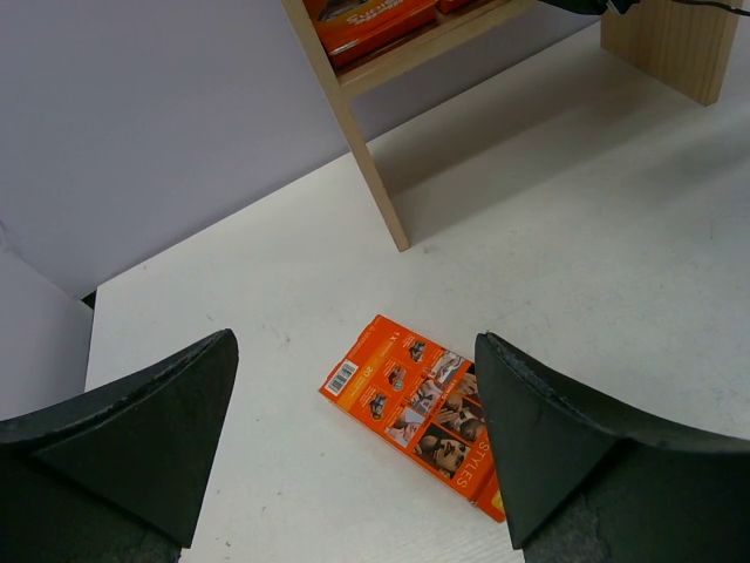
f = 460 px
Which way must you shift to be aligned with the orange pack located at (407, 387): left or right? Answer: right
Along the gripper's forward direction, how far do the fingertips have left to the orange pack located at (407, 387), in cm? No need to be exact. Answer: 11
